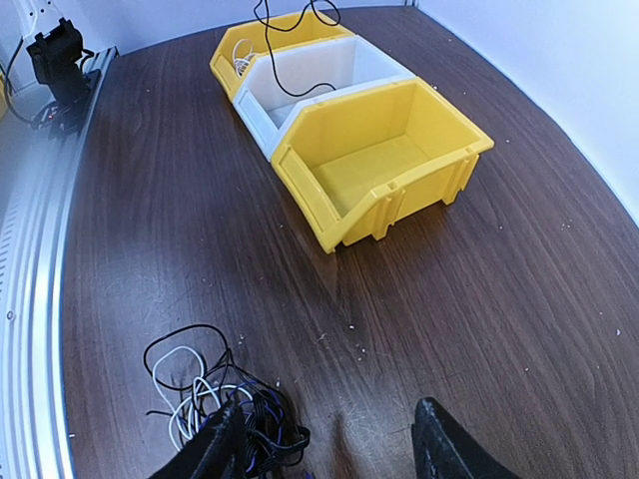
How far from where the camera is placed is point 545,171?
374 millimetres

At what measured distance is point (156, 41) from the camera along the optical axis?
60.0 centimetres

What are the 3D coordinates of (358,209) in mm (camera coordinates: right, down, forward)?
(26, -21, 255)

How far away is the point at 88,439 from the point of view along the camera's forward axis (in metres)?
0.20

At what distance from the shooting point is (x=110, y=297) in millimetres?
276

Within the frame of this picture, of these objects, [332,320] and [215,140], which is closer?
[332,320]

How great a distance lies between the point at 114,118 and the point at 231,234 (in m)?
0.31

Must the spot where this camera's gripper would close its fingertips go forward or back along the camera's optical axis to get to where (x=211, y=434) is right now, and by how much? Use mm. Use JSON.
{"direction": "back", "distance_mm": 22}

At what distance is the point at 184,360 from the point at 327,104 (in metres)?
0.26

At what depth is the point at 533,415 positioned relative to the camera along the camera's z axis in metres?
0.22

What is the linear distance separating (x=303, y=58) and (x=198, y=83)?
19.2 cm

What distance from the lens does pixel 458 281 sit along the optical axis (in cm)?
29.2

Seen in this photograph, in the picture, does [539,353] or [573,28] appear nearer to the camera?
[539,353]

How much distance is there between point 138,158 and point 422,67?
450 millimetres

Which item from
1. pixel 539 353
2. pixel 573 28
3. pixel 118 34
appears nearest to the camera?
pixel 539 353

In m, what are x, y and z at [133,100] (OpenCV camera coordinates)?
(-0.302, -0.217, 0.448)

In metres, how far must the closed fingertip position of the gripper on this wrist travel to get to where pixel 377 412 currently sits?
0.17

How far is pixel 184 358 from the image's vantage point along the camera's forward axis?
0.25m

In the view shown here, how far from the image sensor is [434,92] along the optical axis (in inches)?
12.51

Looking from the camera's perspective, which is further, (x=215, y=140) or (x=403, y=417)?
(x=215, y=140)

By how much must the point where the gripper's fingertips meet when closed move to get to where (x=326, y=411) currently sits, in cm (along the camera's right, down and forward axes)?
(0.0, 7.7, 14.1)

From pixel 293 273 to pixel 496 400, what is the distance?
20.8cm

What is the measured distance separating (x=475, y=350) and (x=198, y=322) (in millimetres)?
237

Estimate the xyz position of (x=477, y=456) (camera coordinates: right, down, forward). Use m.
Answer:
(0.034, 0.048, 0.058)

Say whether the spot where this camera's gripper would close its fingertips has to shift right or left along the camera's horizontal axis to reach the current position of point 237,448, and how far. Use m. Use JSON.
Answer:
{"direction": "left", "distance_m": 0.027}

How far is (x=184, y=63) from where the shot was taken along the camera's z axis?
0.50m

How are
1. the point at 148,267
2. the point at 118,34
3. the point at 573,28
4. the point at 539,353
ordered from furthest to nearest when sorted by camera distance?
the point at 118,34 > the point at 573,28 > the point at 148,267 > the point at 539,353
